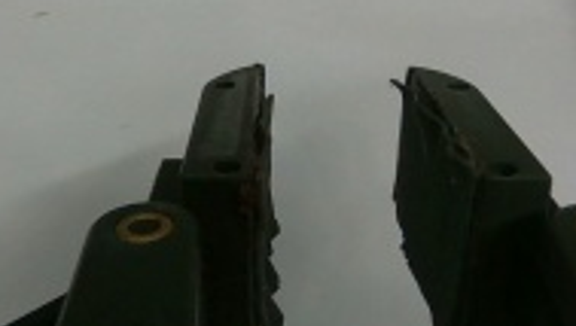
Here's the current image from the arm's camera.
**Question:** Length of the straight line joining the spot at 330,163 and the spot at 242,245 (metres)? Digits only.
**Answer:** 0.077

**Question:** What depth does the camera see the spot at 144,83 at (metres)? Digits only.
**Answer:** 0.158

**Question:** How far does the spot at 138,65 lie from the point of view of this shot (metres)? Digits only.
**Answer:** 0.160

